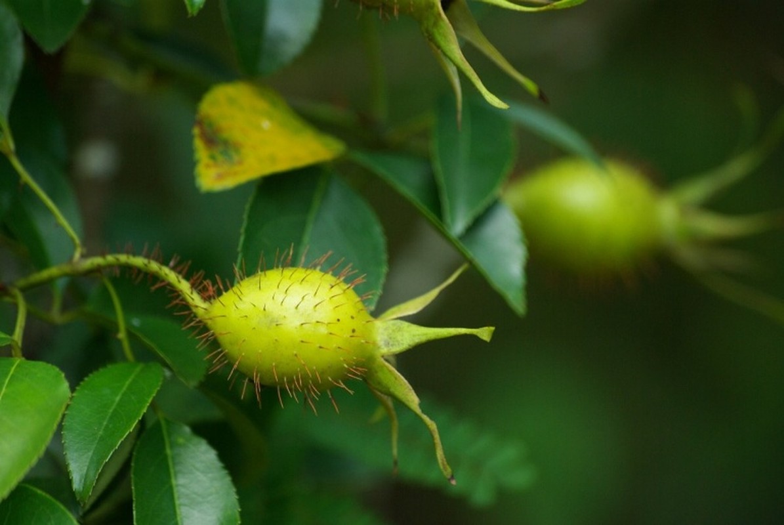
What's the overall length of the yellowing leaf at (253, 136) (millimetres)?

27

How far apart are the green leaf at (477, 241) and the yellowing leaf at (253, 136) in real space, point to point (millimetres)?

47

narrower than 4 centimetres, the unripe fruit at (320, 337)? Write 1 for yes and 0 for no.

1

